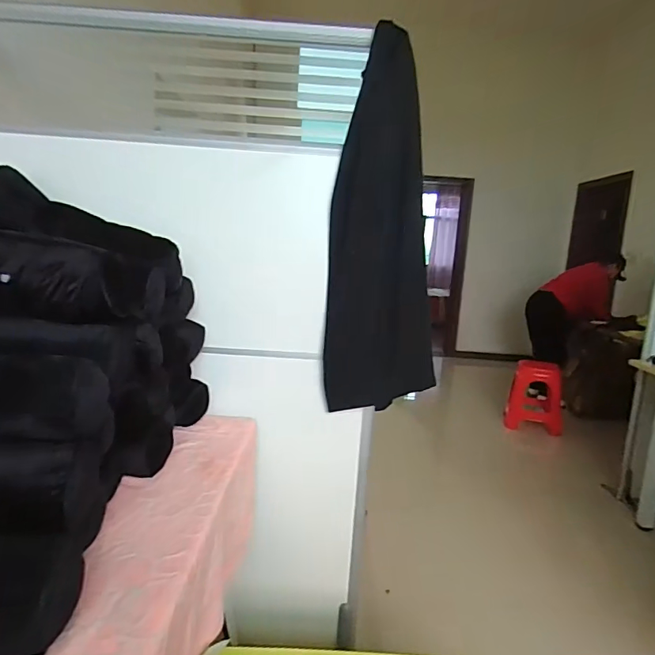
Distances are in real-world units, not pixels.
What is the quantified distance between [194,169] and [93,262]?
17.13 inches

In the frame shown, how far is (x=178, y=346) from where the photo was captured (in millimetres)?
1015

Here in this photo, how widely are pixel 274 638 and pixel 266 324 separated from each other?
0.855 m

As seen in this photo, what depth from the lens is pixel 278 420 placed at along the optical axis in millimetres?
1235

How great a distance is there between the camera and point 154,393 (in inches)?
35.58

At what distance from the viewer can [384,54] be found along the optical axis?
1025 millimetres

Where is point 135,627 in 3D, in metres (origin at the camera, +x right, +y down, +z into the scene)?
(-0.226, 0.354, 0.548)

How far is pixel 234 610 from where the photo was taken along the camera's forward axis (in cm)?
125.5

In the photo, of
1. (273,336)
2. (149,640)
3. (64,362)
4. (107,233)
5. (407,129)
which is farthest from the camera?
(273,336)

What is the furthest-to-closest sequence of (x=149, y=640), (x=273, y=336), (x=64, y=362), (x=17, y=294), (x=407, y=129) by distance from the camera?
(x=273, y=336)
(x=407, y=129)
(x=17, y=294)
(x=64, y=362)
(x=149, y=640)

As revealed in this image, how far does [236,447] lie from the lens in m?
1.011

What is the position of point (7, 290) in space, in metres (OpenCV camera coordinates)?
(-0.508, -0.058, 0.739)

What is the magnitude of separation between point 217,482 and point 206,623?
22.5 centimetres

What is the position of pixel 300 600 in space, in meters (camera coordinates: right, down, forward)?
(-0.073, 0.753, 1.284)

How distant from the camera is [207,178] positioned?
1.097 m

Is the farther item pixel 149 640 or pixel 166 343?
pixel 166 343

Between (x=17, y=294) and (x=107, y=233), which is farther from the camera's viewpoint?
(x=107, y=233)

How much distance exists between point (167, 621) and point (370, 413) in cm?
73.4

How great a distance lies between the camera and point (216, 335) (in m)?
1.190

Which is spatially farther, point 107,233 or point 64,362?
point 107,233

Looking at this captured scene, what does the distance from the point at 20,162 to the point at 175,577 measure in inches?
37.74

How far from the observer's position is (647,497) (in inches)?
79.25

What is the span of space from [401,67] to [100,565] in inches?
42.95
